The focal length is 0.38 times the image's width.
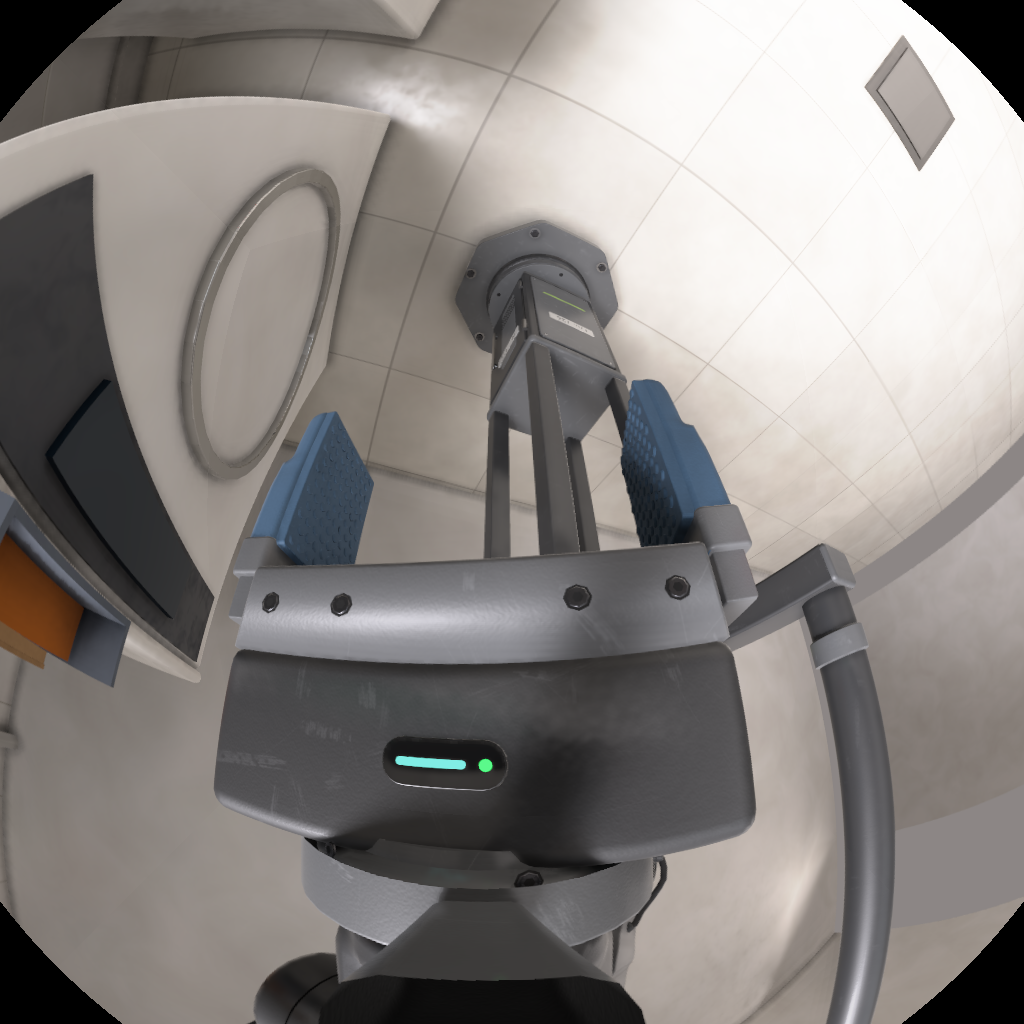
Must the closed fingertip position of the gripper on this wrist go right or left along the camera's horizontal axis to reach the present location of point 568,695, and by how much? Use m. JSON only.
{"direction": "right", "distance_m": 0.017}

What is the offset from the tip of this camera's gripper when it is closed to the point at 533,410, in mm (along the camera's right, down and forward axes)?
(33, -88, 297)

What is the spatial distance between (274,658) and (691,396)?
50.36 inches

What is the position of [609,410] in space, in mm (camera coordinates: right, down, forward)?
(307, -320, 1167)

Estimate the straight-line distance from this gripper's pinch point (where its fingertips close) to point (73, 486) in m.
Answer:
0.310

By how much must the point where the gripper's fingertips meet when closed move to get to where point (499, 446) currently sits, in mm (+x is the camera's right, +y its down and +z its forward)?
(-9, -68, 425)

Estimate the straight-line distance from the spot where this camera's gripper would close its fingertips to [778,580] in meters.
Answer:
0.200

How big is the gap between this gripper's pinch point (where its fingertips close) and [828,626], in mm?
213

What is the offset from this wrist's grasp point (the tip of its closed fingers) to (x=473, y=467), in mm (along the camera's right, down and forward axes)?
(-128, -133, 1244)

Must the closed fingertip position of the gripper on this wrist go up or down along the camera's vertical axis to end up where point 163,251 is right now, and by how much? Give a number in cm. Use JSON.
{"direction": "up", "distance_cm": 19.4}

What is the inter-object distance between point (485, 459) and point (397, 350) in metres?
0.501

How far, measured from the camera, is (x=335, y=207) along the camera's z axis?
480 mm

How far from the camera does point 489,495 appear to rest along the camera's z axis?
1.656 feet

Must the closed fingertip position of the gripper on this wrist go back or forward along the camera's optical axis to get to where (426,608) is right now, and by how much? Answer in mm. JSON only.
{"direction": "back", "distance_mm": 64}

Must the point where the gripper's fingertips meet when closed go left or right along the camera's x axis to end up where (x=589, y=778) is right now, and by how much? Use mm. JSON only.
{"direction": "right", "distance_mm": 20}

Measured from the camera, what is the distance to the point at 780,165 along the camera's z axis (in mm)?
494

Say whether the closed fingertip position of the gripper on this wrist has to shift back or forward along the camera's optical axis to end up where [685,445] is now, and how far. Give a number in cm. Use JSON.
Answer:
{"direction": "back", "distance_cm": 3.8}

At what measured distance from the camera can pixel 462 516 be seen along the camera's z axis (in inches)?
55.27

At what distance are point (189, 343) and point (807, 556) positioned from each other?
556 mm

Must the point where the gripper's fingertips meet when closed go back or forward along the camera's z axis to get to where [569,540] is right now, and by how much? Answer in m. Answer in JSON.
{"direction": "forward", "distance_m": 0.186}
